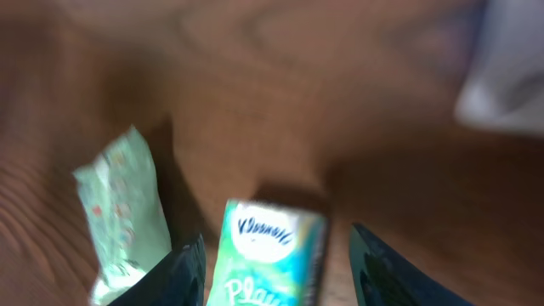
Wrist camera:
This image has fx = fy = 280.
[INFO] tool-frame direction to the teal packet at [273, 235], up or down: down
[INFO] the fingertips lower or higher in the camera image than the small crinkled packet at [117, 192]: lower
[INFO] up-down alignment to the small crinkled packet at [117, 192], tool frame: down by 26 mm
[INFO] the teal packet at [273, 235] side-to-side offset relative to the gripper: right by 2 mm
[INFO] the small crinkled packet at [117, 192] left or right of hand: left
